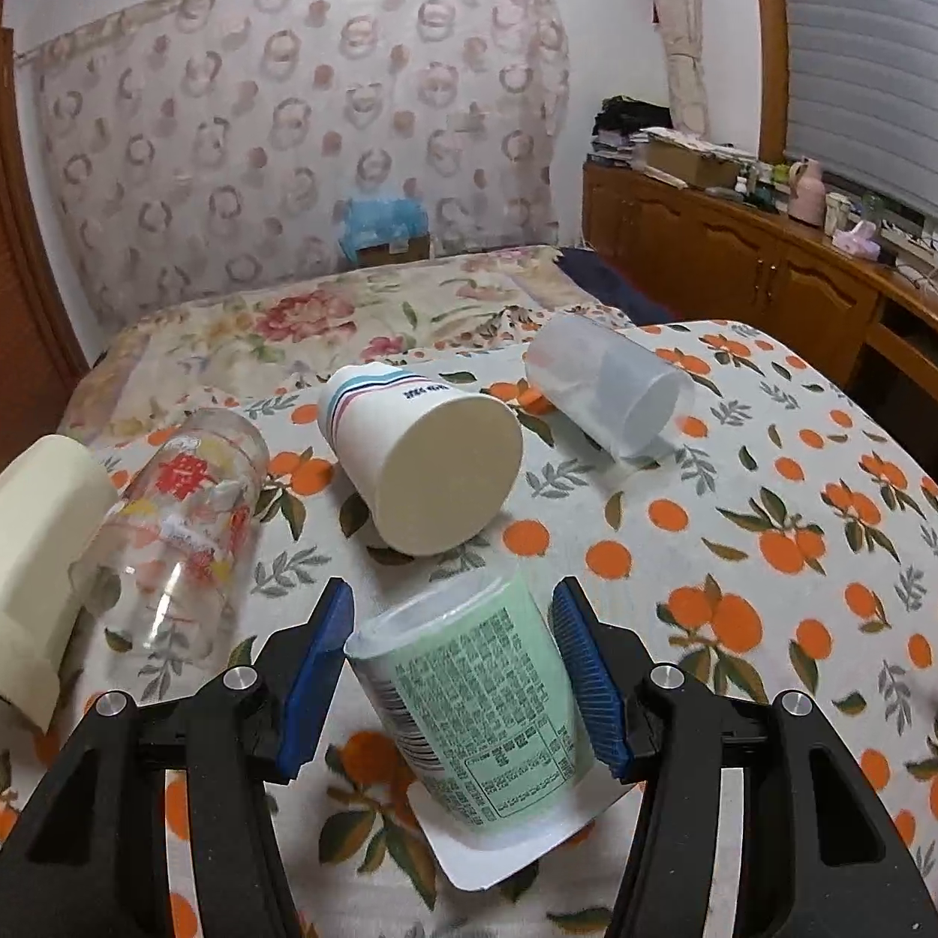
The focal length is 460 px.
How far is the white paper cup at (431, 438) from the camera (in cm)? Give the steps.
Actual span: about 6.4 cm
Edges: (353, 483), (499, 401)
Apparent span = sqrt((499 - 353)^2 + (483 - 401)^2) = 167 px
Depth = focal length * actual span / apparent span = 460 * 6.4 / 167 = 17.6 cm
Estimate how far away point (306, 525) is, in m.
0.215
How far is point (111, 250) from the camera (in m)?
1.433
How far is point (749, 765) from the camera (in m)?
0.061
